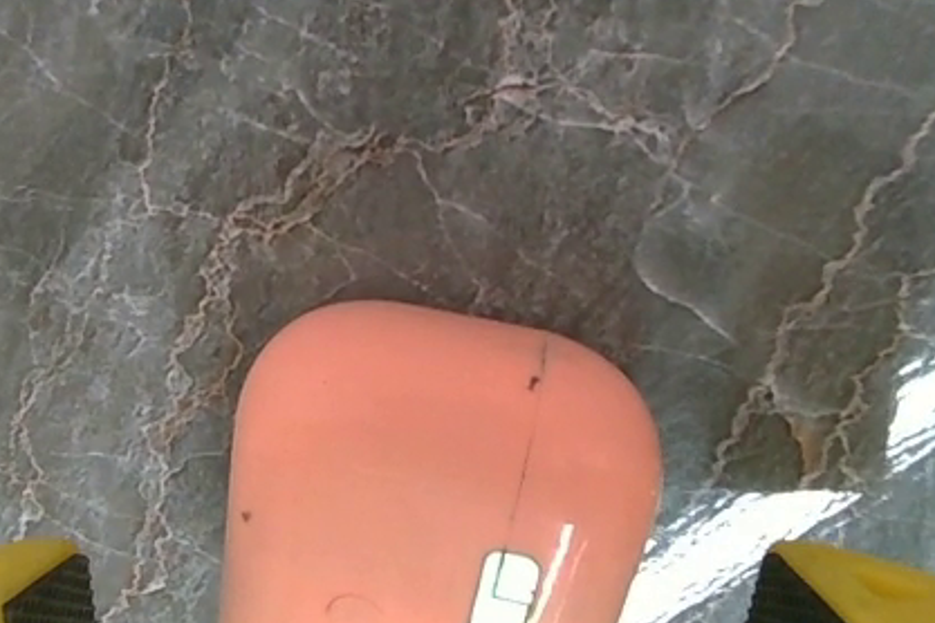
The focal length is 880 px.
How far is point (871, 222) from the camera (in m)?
0.088
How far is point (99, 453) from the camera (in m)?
0.115
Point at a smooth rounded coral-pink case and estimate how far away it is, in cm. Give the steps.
Position in the image: (445, 480)
Opposite edges: (229, 510), (625, 589)
Size in pixels = sqrt((625 - 229)^2 + (589 - 510)^2) = 404 px
Real size ≈ 4.3 cm
Depth = focal length * real size / size in pixels = 880 * 4.3 / 404 = 9.4 cm
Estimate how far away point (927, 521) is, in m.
0.100
